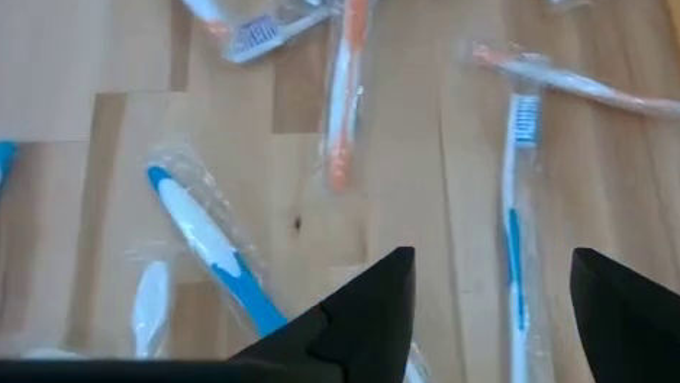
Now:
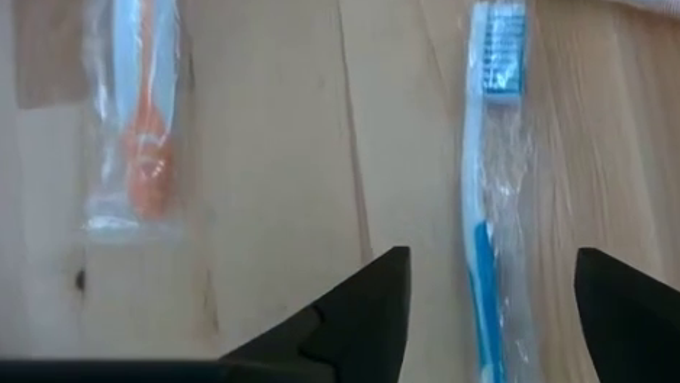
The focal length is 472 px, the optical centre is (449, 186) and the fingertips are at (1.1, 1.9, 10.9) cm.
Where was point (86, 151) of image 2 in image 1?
[306, 157]
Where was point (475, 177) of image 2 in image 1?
[510, 184]
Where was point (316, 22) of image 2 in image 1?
[427, 100]
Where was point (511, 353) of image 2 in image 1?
[527, 275]
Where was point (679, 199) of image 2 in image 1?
[624, 208]
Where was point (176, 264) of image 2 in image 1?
[348, 218]
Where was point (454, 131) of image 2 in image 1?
[497, 160]
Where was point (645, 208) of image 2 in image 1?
[604, 211]
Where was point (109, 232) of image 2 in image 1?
[314, 199]
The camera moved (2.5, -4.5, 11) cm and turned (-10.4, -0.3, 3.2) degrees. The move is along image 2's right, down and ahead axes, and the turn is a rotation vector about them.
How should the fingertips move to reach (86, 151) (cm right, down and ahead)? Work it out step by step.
Same point in image 1: (306, 157)
Lens distortion: small
Without the rotation = (306, 157) rotated by (10.4, 0.3, -3.2) degrees = (301, 78)
Parallax in x = 301 − 86 = 215 px
Pixels from centre = 301 − 449 = -148 px
Depth = (focal length × move right − pixels from centre × move ahead) / parallax = (472 × 2.5 − (-148) × 11) / 215 = (1180 − (-1628)) / 215 = 2808 / 215 = 13.1 cm
Right of the camera = (x − centre x) × depth / focal length = (86 − 449) × 13.1 / 472 = -10.1 cm
Down from the camera = (y − centre y) × depth / focal length = (151 − 186) × 13.1 / 472 = -1.0 cm
Offset = (right, down, depth) − fingertips = (-10.1, -1.0, 13.1) − (1.1, 1.9, 10.9) = (-11.2, -2.9, 2.2) cm
Would closing now pinch that exact spot? no
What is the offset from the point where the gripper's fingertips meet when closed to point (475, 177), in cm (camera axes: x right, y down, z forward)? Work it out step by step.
Same point in image 1: (510, 184)
Lens distortion: small
Without the rotation = (510, 184) rotated by (10.4, 0.3, -3.2) degrees = (511, 94)
Parallax in y = 94 − 177 = -83 px
Pixels from centre = 94 − 186 = -92 px
Depth = (focal length × move down − pixels from centre × move ahead) / parallax = (472 × (-4.5) − (-92) × 11) / (-83) = (-2124 − (-1012)) / (-83) = -1112 / (-83) = 13.4 cm
Right of the camera = (x − centre x) × depth / focal length = (475 − 449) × 13.4 / 472 = 0.7 cm
Down from the camera = (y − centre y) × depth / focal length = (177 − 186) × 13.4 / 472 = -0.3 cm
Offset = (right, down, depth) − fingertips = (0.7, -0.3, 13.4) − (1.1, 1.9, 10.9) = (-0.4, -2.2, 2.5) cm
Would closing now pinch that exact spot? no
